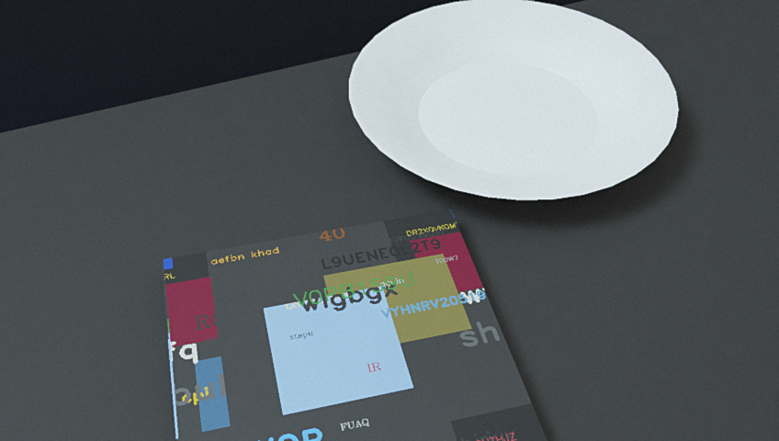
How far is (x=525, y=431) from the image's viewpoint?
332 mm

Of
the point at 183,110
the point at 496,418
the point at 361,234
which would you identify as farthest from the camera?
the point at 183,110

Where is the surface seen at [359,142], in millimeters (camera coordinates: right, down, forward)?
(-16, -42, 467)

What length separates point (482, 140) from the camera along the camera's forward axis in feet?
1.519

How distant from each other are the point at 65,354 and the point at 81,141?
0.142 m

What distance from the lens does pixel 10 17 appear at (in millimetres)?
601

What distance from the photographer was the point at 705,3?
0.566 m

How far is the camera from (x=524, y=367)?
366 mm

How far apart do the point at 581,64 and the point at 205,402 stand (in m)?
0.295

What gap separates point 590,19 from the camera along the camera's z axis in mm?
510

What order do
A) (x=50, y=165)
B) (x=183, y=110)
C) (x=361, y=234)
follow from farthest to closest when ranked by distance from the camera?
1. (x=183, y=110)
2. (x=50, y=165)
3. (x=361, y=234)

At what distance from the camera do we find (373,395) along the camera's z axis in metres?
0.343

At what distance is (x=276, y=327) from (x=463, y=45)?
9.07 inches

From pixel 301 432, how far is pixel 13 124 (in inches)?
17.37

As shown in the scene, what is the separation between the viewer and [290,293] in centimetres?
37.9

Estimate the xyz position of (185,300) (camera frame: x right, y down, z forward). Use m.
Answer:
(-0.089, 0.035, 0.376)

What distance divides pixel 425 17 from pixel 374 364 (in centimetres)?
24.2

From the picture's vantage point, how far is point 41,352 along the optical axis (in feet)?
1.216

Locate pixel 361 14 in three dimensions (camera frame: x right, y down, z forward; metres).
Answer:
(-0.023, -0.170, 0.709)

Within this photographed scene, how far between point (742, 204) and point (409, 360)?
19.9cm

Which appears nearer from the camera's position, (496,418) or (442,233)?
(496,418)

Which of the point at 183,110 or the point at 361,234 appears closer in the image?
the point at 361,234
